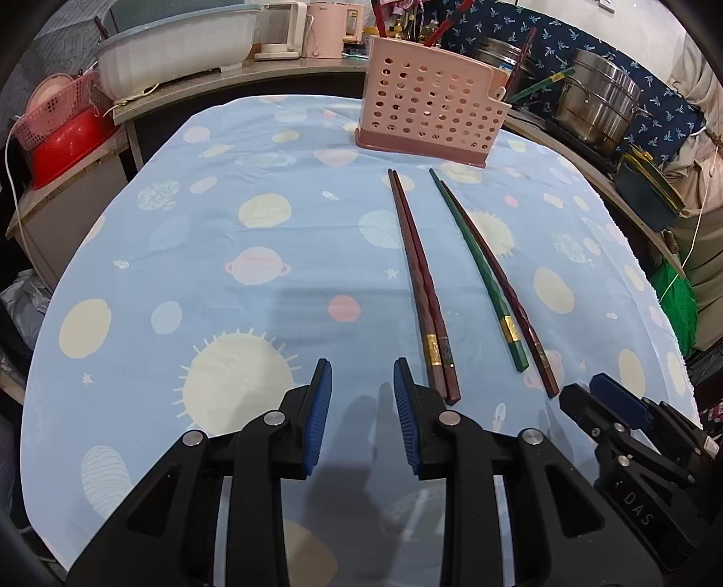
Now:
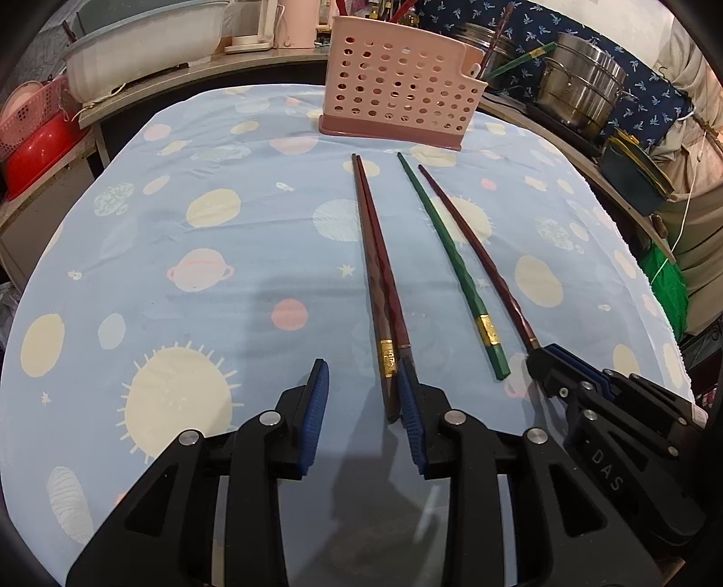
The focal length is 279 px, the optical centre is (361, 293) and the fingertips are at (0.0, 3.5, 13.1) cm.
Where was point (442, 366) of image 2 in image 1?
[472, 358]
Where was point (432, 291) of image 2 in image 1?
[464, 294]
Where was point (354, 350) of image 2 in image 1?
[400, 341]
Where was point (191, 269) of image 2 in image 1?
[249, 265]
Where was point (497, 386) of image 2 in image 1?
[517, 377]
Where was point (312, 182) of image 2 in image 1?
[355, 193]
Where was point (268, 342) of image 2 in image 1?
[326, 332]
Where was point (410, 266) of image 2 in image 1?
[445, 273]
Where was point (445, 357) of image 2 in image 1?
[475, 350]
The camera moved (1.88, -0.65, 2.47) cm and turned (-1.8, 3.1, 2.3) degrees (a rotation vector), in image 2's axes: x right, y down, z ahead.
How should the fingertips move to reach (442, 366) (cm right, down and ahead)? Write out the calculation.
Match in image 1: (472, 358)
Lens distortion: small
Corrected for the turn = (472, 358) rotated by (1.8, -3.1, -2.3) degrees = (456, 344)
Parallax in y = 344 - 366 = -22 px
Pixels from centre = 344 - 293 = 51 px
Depth = (focal length * move down - pixels from centre * move ahead) / parallax = (279 * (-0.65) - 51 * 2.47) / (-22) = (-181.35 - 125.97) / (-22) = -307.32 / (-22) = 14.0 cm
Right of the camera: about 4.3 cm
Down from the camera: about 3.9 cm
From the fingertips = (right, down, depth) - fingertips = (4.3, 3.9, 14.0) - (0.0, 3.5, 13.1) = (4.3, 0.4, 0.9) cm
Is that point where the fingertips would close? maybe
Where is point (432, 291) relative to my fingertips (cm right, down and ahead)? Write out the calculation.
Match in image 1: (464, 294)
Lens distortion: too large to triangulate
Depth: about 16.8 cm
Right of the camera = (x - centre x) * depth / focal length = (432 - 361) * 16.8 / 279 = 4.3 cm
Down from the camera = (y - centre y) * depth / focal length = (291 - 293) * 16.8 / 279 = -0.1 cm
From the fingertips = (right, down, depth) - fingertips = (4.3, -0.1, 16.8) - (0.0, 3.5, 13.1) = (4.3, -3.6, 3.7) cm
Is that point where the fingertips would close? no
